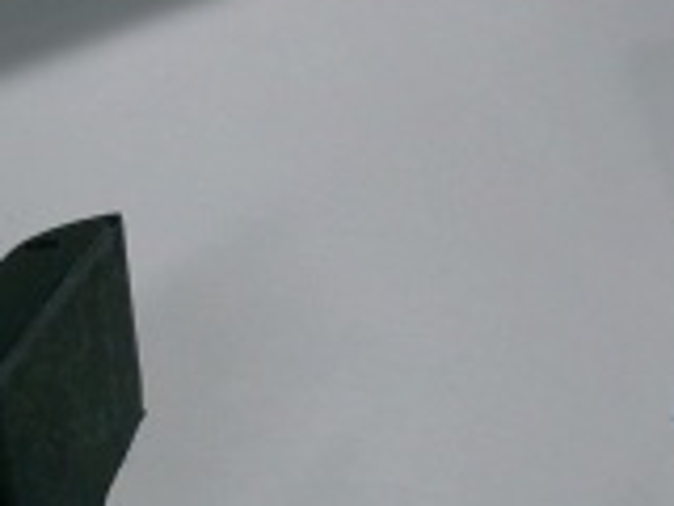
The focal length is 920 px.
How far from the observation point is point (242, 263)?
0.739ft

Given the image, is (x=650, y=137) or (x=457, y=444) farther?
(x=650, y=137)

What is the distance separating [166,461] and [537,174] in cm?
14.7

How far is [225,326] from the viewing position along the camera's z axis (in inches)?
8.41

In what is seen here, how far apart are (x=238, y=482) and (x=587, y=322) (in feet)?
0.366

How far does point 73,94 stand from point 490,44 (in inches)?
5.49

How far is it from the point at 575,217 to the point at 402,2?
9.2 centimetres

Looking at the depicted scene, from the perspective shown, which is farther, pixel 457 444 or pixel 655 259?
pixel 655 259

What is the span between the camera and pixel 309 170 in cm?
24.9

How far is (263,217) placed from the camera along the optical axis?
23.5 centimetres

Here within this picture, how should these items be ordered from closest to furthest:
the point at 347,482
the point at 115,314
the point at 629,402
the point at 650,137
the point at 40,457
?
the point at 40,457, the point at 115,314, the point at 347,482, the point at 629,402, the point at 650,137

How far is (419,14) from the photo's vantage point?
30.2 centimetres

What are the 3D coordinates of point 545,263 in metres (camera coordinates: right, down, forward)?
(0.059, 0.003, 0.258)

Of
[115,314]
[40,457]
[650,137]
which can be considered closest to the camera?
[40,457]

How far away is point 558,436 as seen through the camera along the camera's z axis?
0.226 metres

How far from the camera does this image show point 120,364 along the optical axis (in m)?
0.104

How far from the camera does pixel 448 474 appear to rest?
0.689ft

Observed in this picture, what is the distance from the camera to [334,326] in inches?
8.80

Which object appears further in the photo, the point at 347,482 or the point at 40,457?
the point at 347,482

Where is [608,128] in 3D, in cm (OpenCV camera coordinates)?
(8.9, -4.0, 30.2)

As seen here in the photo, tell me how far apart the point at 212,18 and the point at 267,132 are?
0.141ft

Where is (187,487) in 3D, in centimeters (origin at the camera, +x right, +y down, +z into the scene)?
(-3.1, 4.9, 18.9)

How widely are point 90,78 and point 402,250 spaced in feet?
0.306
